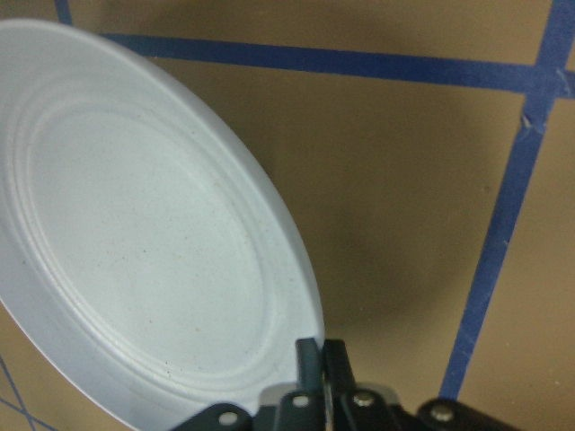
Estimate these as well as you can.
**Question:** The spot at pixel (405, 324) to the spot at pixel (141, 217), how far? In cm, please.
**Answer:** It's about 14.9 centimetres.

**Question:** how far away is the spot at pixel (335, 107) from the camera in this shot
In cm, please.
**Answer:** The camera is 18.5 centimetres from the spot at pixel (335, 107).

**Question:** Guess how far the spot at pixel (157, 48) is from the lens. In cm, please.
**Answer:** Close to 21.0 centimetres.

**Question:** How far off is the spot at pixel (141, 217) from whoever took this picture? In cm, please.
**Answer:** That's 21.4 centimetres.

**Question:** Compute the norm of the vector from the spot at pixel (335, 107) to the spot at pixel (30, 378). In cm, please.
**Answer:** It's about 47.4 centimetres.

**Question:** what is distance of the spot at pixel (428, 297) to the camera
In cm, please.
**Answer:** Somewhere near 20.9 centimetres.

**Question:** Compare the depth of the spot at pixel (30, 378) and the spot at pixel (405, 324); which is closer to the camera?
**Answer:** That's the spot at pixel (405, 324).

